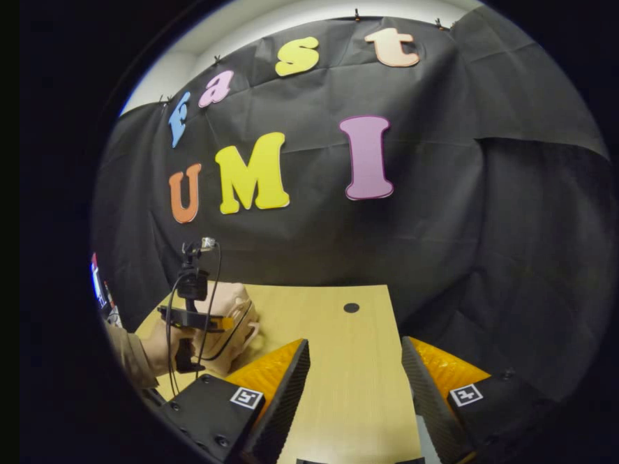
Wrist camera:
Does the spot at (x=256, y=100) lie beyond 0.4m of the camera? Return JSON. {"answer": true}
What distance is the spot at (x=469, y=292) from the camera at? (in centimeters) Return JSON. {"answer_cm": 77.4}
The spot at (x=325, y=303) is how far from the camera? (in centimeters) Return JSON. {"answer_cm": 79.2}
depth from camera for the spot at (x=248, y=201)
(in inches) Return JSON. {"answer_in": 34.9}
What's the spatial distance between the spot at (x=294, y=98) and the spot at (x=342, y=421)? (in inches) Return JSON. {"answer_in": 43.9}
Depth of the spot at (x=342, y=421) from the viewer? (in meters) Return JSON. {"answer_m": 0.316}
